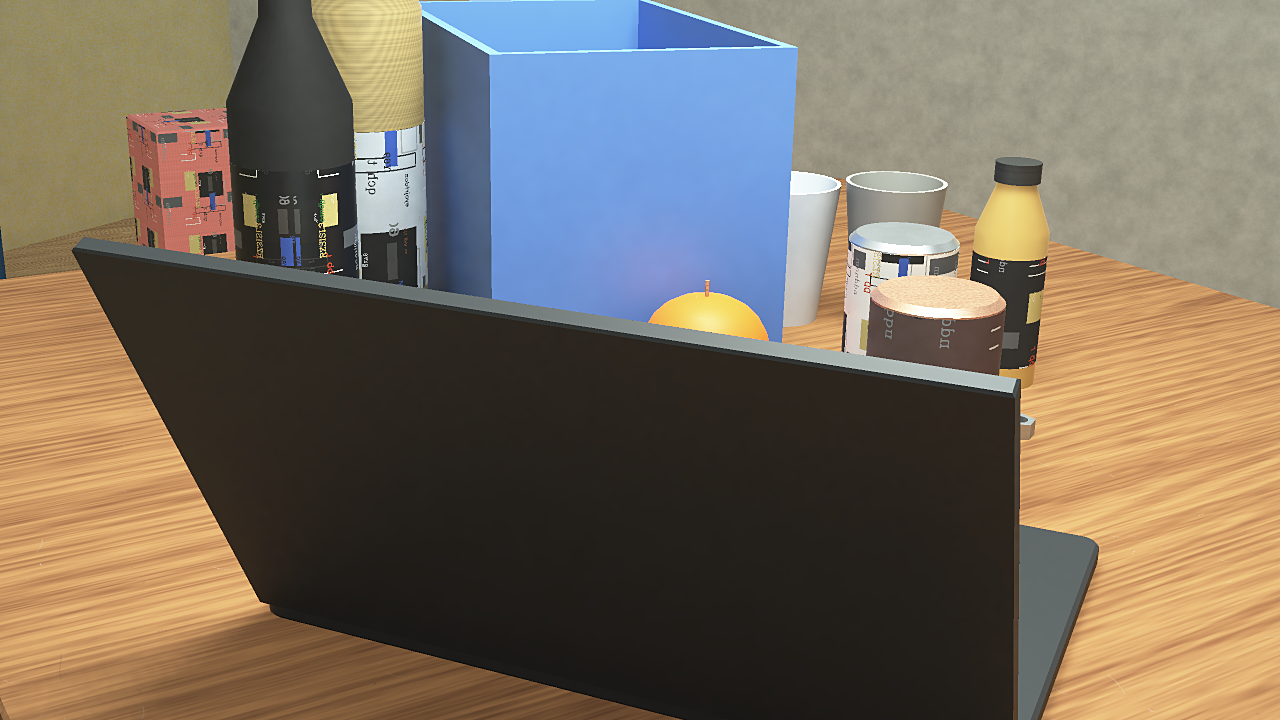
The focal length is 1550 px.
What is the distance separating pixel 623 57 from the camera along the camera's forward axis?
944mm

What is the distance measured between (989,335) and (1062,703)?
0.237 m

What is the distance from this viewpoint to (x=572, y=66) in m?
0.936

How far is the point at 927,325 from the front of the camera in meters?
0.824

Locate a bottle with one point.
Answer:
(1015, 259)

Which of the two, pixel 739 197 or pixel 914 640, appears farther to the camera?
pixel 739 197

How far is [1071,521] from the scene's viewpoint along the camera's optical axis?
0.834 meters

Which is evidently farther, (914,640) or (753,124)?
(753,124)

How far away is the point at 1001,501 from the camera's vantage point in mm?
472

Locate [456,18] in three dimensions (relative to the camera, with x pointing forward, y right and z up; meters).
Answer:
(1.196, -0.142, 0.264)

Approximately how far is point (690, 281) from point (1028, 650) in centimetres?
40.0

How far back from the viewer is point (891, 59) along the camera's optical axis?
4.215 metres

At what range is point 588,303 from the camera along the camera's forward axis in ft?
3.242

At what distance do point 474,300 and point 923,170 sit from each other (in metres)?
3.876

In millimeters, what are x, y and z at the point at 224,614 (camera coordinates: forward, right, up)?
(715, -192, -118)

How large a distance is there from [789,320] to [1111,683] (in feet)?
1.693

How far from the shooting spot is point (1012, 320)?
39.94 inches

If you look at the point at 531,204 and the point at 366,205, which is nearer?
the point at 531,204
